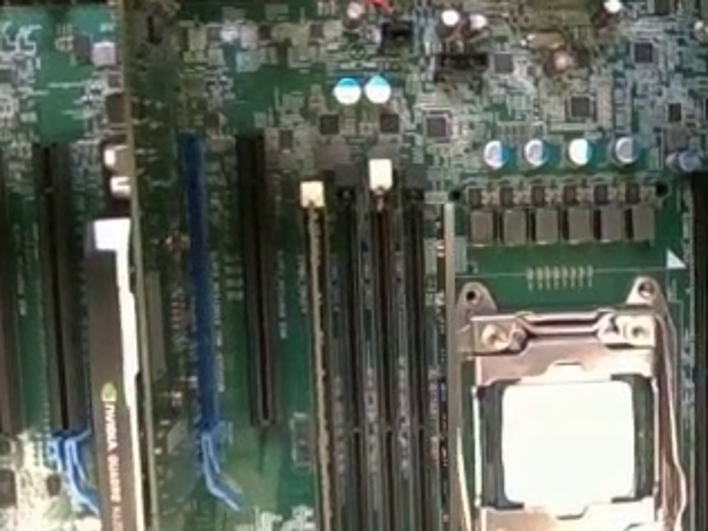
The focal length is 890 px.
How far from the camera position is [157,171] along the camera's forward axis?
0.23m

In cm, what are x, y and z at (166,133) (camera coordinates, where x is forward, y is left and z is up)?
(23.8, 5.0, 3.5)

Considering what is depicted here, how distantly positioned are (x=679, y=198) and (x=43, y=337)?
0.21 m

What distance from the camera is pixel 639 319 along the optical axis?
28.0 cm

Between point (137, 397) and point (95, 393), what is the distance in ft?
0.03

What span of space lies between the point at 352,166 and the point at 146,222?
0.07m

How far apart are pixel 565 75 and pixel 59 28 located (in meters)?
0.16

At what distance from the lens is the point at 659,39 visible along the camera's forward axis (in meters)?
0.28

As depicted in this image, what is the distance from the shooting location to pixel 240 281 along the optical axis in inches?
11.01

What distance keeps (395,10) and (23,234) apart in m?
0.14

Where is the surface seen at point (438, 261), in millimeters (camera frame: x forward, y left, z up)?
(280, -27, 1)

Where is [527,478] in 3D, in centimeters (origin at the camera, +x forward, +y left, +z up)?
(27.8, -5.6, -6.8)

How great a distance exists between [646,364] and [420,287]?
77 millimetres

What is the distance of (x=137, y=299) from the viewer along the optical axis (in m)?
0.21

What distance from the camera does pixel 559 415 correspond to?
10.92 inches

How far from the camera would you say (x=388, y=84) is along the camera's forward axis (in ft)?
0.89

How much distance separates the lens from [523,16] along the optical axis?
0.915 feet

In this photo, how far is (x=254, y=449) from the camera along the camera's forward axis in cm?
28.2
